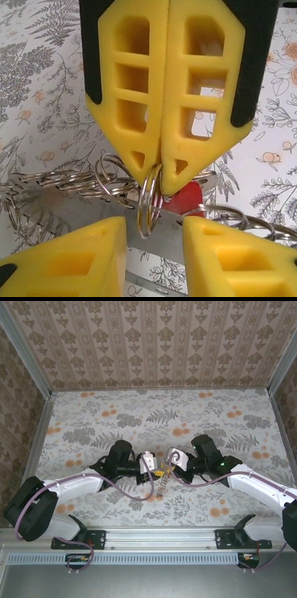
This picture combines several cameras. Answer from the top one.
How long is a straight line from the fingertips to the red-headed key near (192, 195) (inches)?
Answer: 1.0
